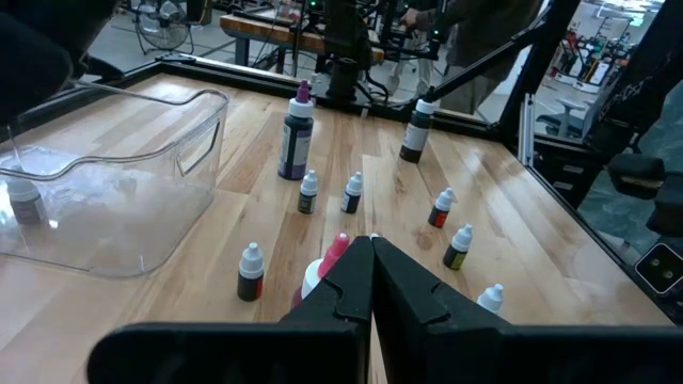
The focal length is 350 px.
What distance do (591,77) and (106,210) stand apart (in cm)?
377.8

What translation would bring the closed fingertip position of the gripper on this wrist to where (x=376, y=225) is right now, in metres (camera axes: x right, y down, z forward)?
(0.025, 0.014, 0.272)

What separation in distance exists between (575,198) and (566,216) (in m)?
0.312

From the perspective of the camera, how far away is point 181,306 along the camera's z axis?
0.803 feet

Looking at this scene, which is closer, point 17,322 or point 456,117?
point 17,322

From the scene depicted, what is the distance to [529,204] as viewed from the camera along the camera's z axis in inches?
19.99

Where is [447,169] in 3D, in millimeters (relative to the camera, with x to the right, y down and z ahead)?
(168, -43, 562)

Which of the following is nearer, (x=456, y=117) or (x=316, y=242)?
(x=316, y=242)

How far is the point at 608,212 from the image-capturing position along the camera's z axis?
1.383 meters

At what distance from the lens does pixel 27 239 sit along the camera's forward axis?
10.51 inches

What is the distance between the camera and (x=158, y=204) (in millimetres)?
271

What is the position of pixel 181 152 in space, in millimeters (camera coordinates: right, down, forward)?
(-120, -32, 255)

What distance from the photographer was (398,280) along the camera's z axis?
0.074 metres

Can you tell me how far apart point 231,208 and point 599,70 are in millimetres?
3738

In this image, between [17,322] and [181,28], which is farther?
[181,28]

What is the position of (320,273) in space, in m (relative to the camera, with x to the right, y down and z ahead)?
(-0.011, 0.037, 0.164)

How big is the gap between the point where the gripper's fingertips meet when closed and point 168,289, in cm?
20.9

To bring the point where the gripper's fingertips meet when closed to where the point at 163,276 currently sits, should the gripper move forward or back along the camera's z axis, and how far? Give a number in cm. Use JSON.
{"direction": "forward", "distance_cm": 15.4}

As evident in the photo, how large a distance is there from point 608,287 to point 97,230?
49.8 cm

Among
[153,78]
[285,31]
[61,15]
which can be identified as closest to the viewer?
[61,15]

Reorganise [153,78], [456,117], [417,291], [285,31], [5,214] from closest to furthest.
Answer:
[417,291]
[5,214]
[153,78]
[456,117]
[285,31]

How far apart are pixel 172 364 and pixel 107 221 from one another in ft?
0.941

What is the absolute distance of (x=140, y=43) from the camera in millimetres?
3331

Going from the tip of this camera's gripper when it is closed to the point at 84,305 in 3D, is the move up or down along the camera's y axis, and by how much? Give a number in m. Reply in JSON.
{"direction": "down", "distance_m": 0.055}

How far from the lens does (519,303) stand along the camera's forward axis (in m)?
0.320

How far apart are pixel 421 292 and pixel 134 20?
4.535m

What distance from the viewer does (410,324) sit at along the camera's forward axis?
0.065m
